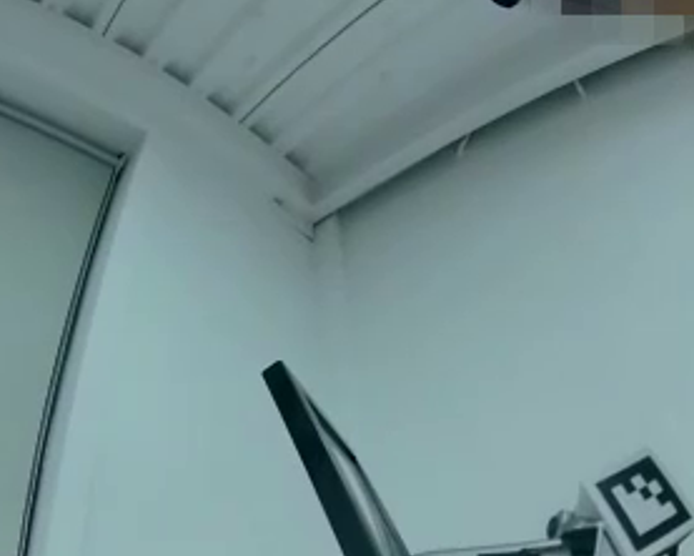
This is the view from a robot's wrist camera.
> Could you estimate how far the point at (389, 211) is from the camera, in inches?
approximately 76.9 in
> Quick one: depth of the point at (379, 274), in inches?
approximately 71.1 in
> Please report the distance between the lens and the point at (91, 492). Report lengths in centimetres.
approximately 67.9 cm
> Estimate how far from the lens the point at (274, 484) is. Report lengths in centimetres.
approximately 116.8 cm
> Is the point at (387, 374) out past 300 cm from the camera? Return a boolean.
false
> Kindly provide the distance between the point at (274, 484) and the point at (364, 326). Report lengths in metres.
approximately 0.790 m
